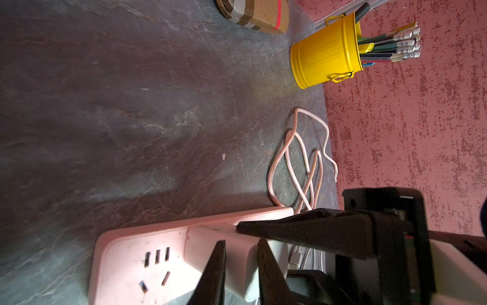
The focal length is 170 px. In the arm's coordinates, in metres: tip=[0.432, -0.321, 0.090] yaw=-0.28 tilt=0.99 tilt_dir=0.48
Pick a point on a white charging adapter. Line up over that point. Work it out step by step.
White charging adapter: pixel (240, 256)
Spot straight below the gripper: (241, 248)
Error right in the picture: about -0.005 m
Error up in the picture: about -0.002 m
Picture right, in the arm's axes = (cos(yaw), sin(yaw)) = (cos(-0.28), sin(-0.28)) = (0.961, -0.276)
Picture up, in the arm's axes = (-sin(yaw), cos(yaw)) = (0.276, 0.961)
Move = error right * picture right + error up * picture up = -0.005 * (0.961, -0.276) + (-0.002) * (0.276, 0.961) = (-0.005, -0.001) m
Goal = tip + move = (0.432, -0.321) + (-0.005, -0.001) = (0.427, -0.322) m
Length of the move = sqrt((-0.005)^2 + (-0.001)^2) = 0.005 m
Already lined up (within 0.02 m)? 0.005 < 0.02, so yes
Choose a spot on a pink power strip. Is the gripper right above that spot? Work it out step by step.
Pink power strip: pixel (136, 245)
Spot straight below the gripper: (241, 248)
Error right in the picture: about -0.037 m
Error up in the picture: about -0.001 m
Picture right, in the arm's axes = (cos(yaw), sin(yaw)) = (cos(-0.28), sin(-0.28)) = (0.961, -0.276)
Picture up, in the arm's axes = (-sin(yaw), cos(yaw)) = (0.276, 0.961)
Move = error right * picture right + error up * picture up = -0.037 * (0.961, -0.276) + (-0.001) * (0.276, 0.961) = (-0.036, 0.009) m
Goal = tip + move = (0.432, -0.321) + (-0.036, 0.009) = (0.396, -0.312) m
Length of the move = sqrt((-0.036)^2 + 0.009^2) = 0.037 m
Lined up (within 0.02 m)? 0.037 >= 0.02, so no
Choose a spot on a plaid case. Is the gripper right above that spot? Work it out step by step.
Plaid case: pixel (258, 14)
Spot straight below the gripper: (241, 248)
Error right in the picture: about 0.086 m
Error up in the picture: about 0.234 m
Picture right, in the arm's axes = (cos(yaw), sin(yaw)) = (cos(-0.28), sin(-0.28)) = (0.961, -0.276)
Picture up, in the arm's axes = (-sin(yaw), cos(yaw)) = (0.276, 0.961)
Move = error right * picture right + error up * picture up = 0.086 * (0.961, -0.276) + 0.234 * (0.276, 0.961) = (0.147, 0.201) m
Goal = tip + move = (0.432, -0.321) + (0.147, 0.201) = (0.579, -0.120) m
Length of the move = sqrt(0.147^2 + 0.201^2) = 0.249 m
Lined up (within 0.02 m)? 0.249 >= 0.02, so no
